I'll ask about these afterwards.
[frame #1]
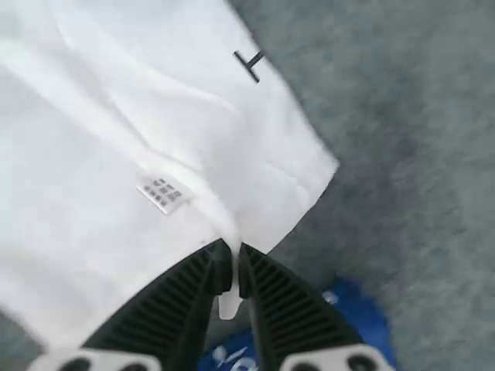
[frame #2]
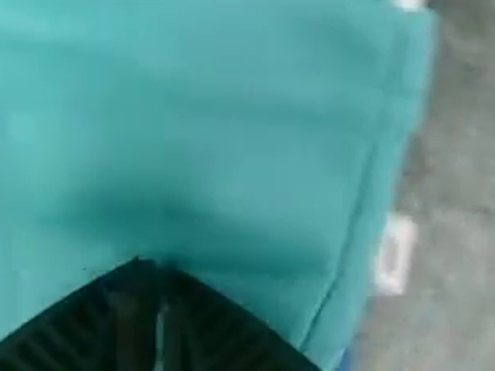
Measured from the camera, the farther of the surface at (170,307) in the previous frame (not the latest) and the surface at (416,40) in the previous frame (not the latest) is the surface at (416,40) in the previous frame (not the latest).
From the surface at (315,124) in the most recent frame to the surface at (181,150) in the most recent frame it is 2.7 cm.
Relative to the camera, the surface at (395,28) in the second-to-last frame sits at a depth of 18.9 cm.
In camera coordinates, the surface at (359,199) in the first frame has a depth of 21.0 cm.
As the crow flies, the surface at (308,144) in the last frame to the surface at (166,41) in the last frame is 3.4 cm.
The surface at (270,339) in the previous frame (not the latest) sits 8.3 cm from the camera.
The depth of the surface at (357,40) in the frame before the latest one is 18.7 cm.
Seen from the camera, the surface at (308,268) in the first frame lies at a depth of 21.5 cm.
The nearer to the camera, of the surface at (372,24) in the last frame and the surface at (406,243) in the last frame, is the surface at (372,24) in the last frame.
